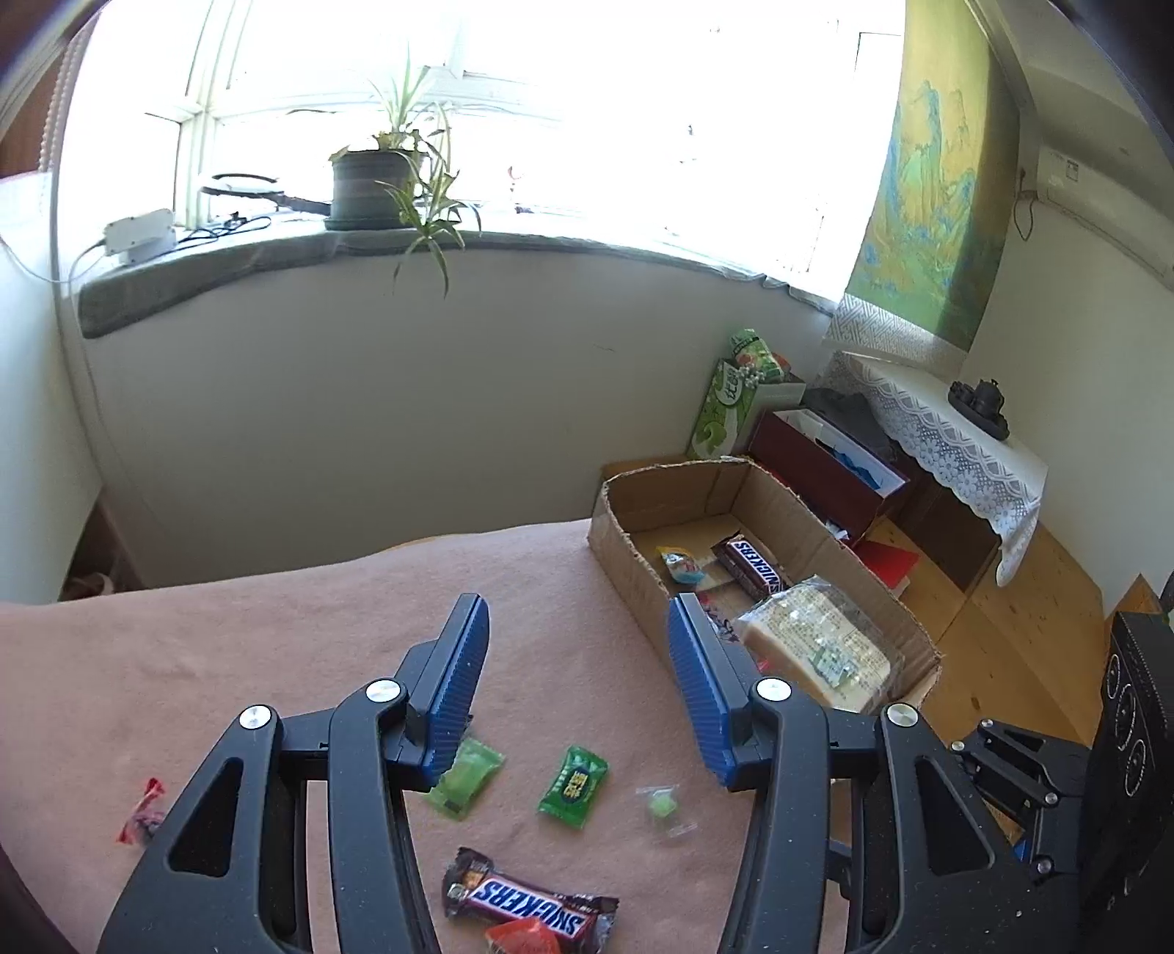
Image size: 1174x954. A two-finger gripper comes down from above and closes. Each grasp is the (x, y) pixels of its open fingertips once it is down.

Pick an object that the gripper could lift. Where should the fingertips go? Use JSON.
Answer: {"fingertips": [[627, 797], [690, 804]]}

